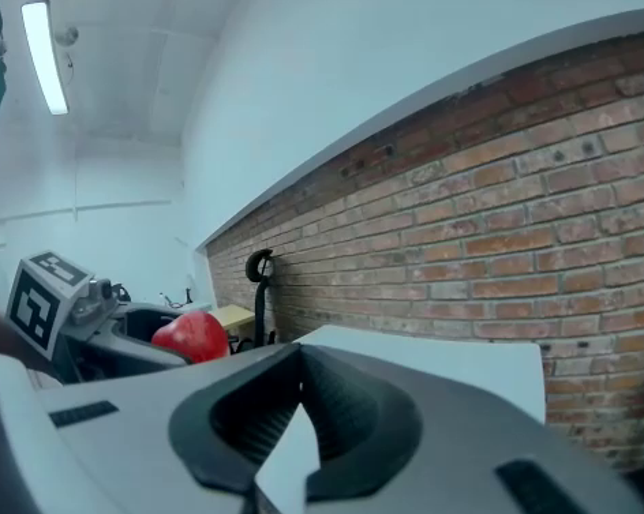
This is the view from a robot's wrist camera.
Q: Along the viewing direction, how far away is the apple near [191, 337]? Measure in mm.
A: 158 millimetres.
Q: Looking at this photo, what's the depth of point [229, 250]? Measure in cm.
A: 172.1 centimetres.
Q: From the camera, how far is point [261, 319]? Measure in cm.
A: 92.1 centimetres.
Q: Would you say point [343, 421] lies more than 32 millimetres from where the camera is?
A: Yes.
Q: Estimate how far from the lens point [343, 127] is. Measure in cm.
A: 55.2 centimetres.
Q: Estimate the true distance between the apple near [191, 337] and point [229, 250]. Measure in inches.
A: 67.5 inches.
